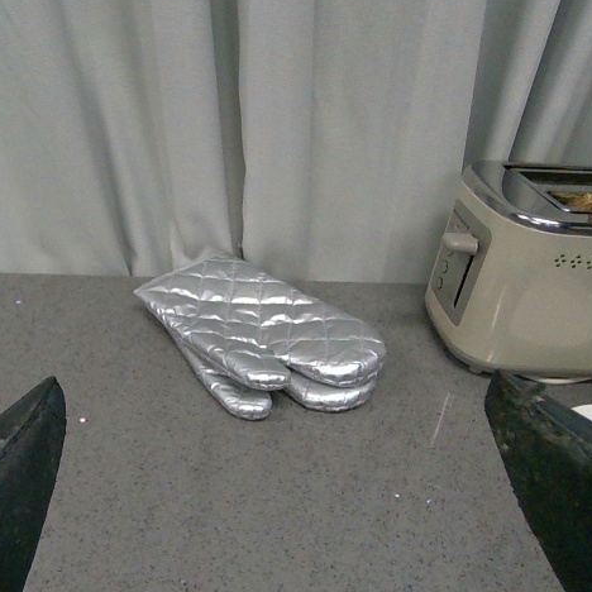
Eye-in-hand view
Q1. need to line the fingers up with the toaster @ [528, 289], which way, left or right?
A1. right

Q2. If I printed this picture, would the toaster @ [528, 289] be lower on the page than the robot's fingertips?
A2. no

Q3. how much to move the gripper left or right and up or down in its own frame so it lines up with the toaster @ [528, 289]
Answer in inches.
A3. right 10.7, down 6.2

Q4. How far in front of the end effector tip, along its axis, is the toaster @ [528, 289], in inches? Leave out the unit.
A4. 12.7

